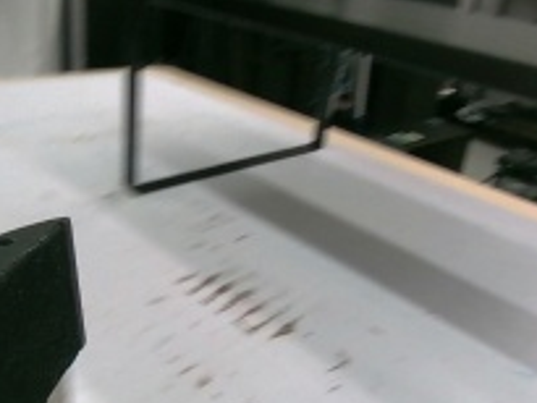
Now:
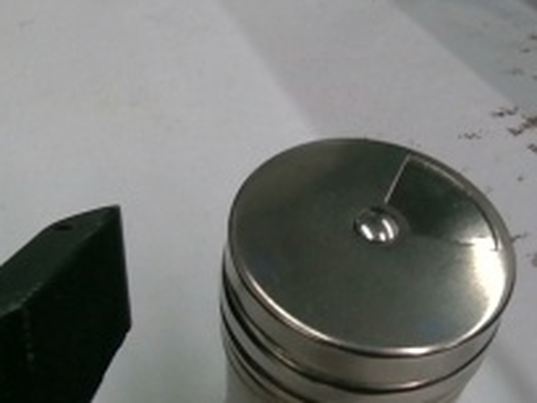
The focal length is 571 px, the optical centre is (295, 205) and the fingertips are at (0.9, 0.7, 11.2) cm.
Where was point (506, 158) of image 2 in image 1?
[183, 312]
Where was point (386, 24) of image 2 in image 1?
[93, 224]
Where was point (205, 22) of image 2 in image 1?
out of view
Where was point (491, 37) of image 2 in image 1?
[180, 223]
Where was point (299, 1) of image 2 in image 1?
[18, 215]
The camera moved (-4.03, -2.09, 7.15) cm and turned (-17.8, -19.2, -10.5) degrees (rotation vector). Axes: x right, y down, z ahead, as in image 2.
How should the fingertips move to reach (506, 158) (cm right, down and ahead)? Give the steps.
Match in image 1: (183, 312)
Lens distortion: small
With the camera's turn undone = (183, 312) rotated by (17.8, 19.2, 10.5) degrees = (376, 128)
Disparity in x = 376 - 506 = -130 px
Pixels from centre = 376 - 295 = 81 px
Depth = (focal length * move right - pixels from centre * move ahead) / disparity = (571 * (-4.03) - 81 * 7.15) / (-130) = (-2301.13 - 579.15) / (-130) = -2880.28 / (-130) = 22.2 cm
Right of the camera = (x - centre x) * depth / focal length = (506 - 295) * 22.2 / 571 = 8.2 cm
Down from the camera = (y - centre y) * depth / focal length = (158 - 205) * 22.2 / 571 = -1.8 cm
From the fingertips = (right, down, depth) - fingertips = (8.2, -1.8, 22.2) - (0.9, 0.7, 11.2) = (7.3, -2.5, 11.0) cm
Between the fingers? no
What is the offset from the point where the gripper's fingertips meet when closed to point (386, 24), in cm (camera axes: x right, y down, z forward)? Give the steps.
Match in image 1: (93, 224)
Lens distortion: small
With the camera's turn undone = (93, 224) rotated by (17.8, 19.2, 10.5) degrees = (305, 26)
Disparity in x = 305 - 386 = -81 px
Pixels from centre = 305 - 295 = 10 px
Depth = (focal length * move right - pixels from centre * move ahead) / disparity = (571 * (-4.03) - 10 * 7.15) / (-81) = (-2301.13 - 71.5) / (-81) = -2372.63 / (-81) = 29.3 cm
Right of the camera = (x - centre x) * depth / focal length = (386 - 295) * 29.3 / 571 = 4.7 cm
Down from the camera = (y - centre y) * depth / focal length = (24 - 205) * 29.3 / 571 = -9.3 cm
From the fingertips = (right, down, depth) - fingertips = (4.7, -9.3, 29.3) - (0.9, 0.7, 11.2) = (3.8, -10.0, 18.1) cm
Between the fingers? no
